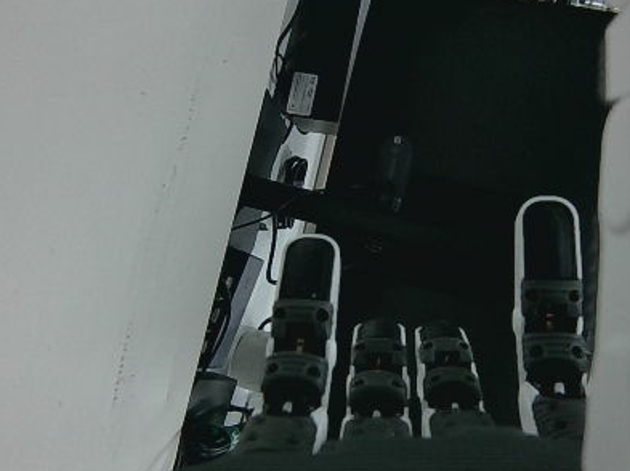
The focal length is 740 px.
> Find the distance between the surface at [105, 13] and the camera. Round it. Write numbers in words.
Forty-three centimetres
> Find the distance between the surface at [265, 63] and the camera. Round it. Write numbers in words.
Sixty-four centimetres
> Find the distance between the surface at [480, 247] and the camera. Round it. Write numbers in words.
Sixty-nine centimetres
> Find the distance between the surface at [209, 161] and the camera. Round it. Write numbers in words.
Sixty centimetres
> Find the distance between the surface at [457, 362] and the camera. Round it. Write numbers in words.
Twenty-two centimetres
> Find the distance between the surface at [441, 415] and the camera. Round it. Write numbers in words.
Twenty centimetres
